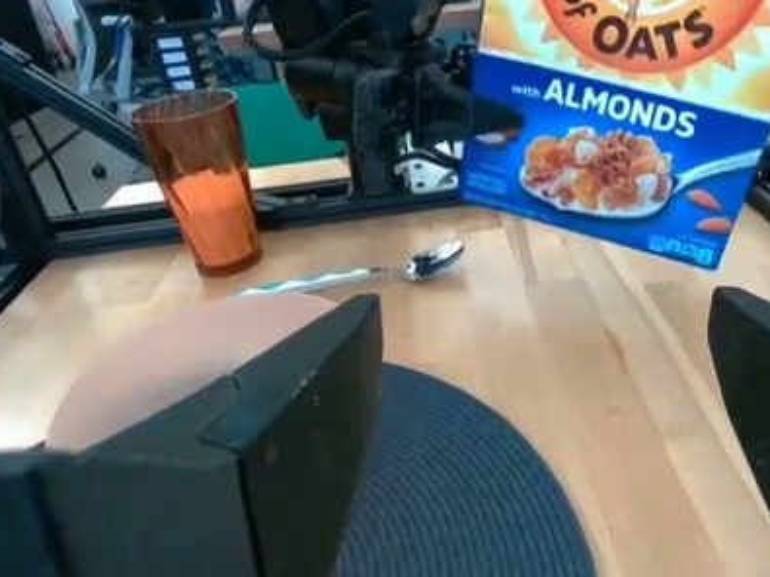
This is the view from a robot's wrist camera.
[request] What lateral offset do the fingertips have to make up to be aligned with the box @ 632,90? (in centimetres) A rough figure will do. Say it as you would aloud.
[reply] Right nine centimetres
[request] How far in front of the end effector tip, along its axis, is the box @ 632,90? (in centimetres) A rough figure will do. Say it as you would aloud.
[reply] Thirty-two centimetres
